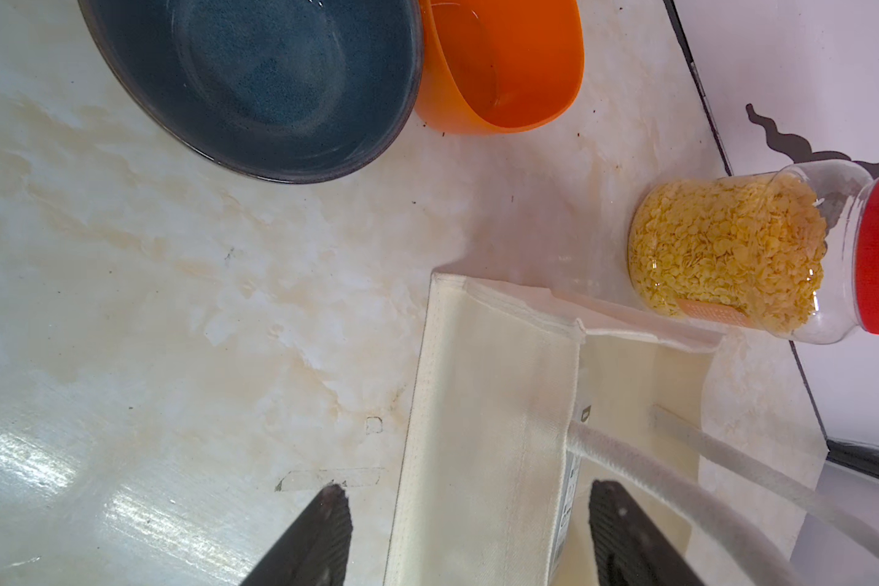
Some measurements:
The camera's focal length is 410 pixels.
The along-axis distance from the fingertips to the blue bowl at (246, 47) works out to 19.5 centimetres.
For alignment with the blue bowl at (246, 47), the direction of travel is left.
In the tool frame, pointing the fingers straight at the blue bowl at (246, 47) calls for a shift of 12.0 centimetres left and 9.3 centimetres up.
